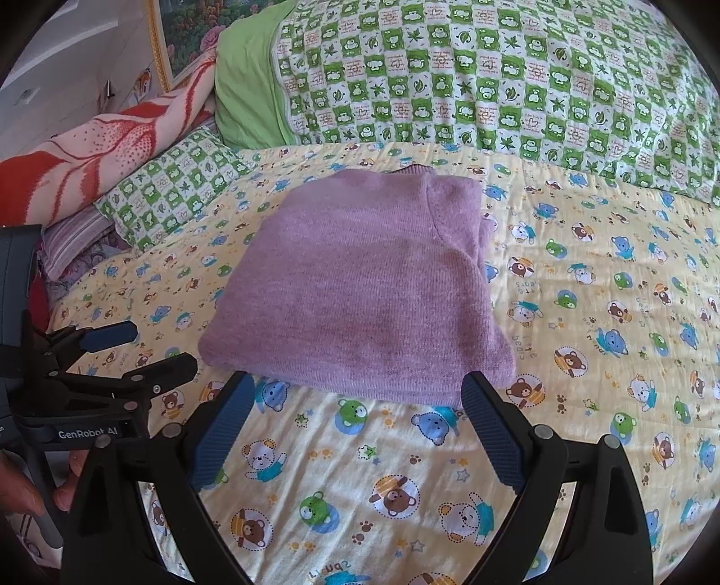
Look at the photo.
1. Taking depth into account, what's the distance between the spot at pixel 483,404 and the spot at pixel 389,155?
464 mm
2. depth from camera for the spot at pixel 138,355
253 mm
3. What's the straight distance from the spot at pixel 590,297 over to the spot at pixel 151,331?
509 mm
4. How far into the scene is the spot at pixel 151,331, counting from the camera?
283 mm
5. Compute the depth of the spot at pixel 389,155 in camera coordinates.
448 mm
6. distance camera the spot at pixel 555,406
148 mm
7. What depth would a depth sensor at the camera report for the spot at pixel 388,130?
471 mm
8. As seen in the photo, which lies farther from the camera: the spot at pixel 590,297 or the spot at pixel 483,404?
the spot at pixel 590,297
